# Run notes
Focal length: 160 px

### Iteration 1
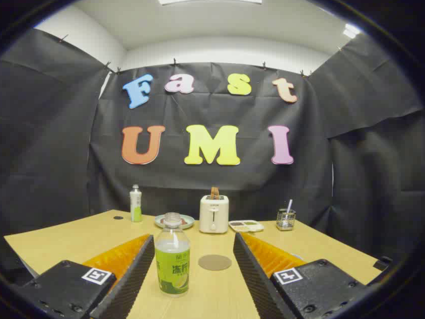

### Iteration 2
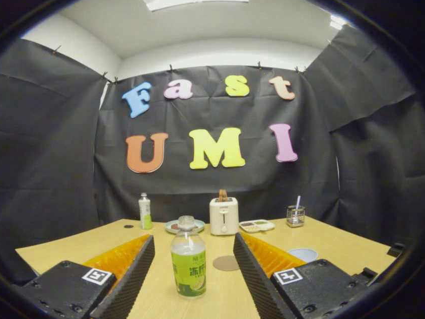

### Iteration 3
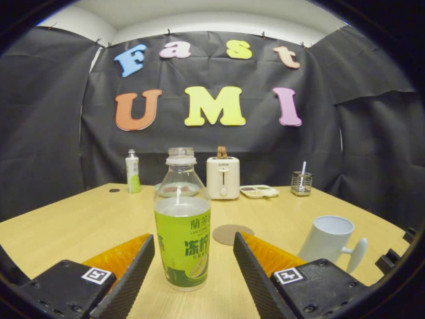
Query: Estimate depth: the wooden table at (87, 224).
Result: 28.7 centimeters
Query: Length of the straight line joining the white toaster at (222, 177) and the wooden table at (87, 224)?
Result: 45.7 centimeters
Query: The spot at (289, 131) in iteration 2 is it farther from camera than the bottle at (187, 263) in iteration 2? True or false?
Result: true
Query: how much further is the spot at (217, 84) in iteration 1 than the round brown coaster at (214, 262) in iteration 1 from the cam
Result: 69.3 centimeters
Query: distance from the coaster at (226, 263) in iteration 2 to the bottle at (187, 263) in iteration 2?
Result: 23.3 centimeters
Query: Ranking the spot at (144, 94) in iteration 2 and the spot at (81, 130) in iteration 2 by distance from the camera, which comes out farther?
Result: the spot at (144, 94) in iteration 2
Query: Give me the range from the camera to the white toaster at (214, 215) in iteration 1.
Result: 61.8 centimeters
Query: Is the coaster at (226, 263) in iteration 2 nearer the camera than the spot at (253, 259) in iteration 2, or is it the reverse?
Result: the spot at (253, 259) in iteration 2
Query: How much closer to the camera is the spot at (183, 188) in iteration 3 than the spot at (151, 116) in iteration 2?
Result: 91.1 centimeters
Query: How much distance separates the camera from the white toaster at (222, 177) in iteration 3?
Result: 55.5 centimeters
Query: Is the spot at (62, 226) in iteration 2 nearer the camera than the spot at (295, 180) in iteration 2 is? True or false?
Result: true
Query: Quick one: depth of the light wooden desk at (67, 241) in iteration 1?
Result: 28.8 centimeters
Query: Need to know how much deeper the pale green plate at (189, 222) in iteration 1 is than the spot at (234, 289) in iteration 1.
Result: 49.9 centimeters
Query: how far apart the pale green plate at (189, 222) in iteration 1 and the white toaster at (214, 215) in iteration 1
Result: 19.2 centimeters
